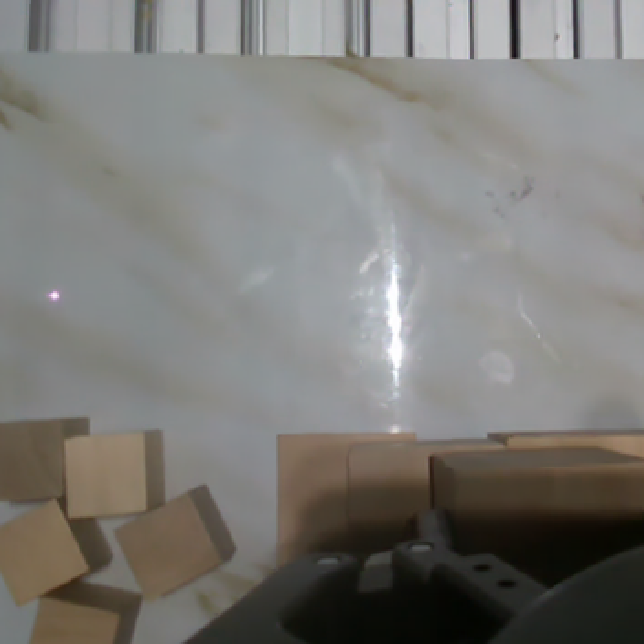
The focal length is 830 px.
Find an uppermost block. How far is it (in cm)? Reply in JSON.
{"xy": [21, 441], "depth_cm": 30.8}
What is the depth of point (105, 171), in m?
0.35
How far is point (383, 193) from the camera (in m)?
0.35
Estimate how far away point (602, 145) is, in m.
0.36
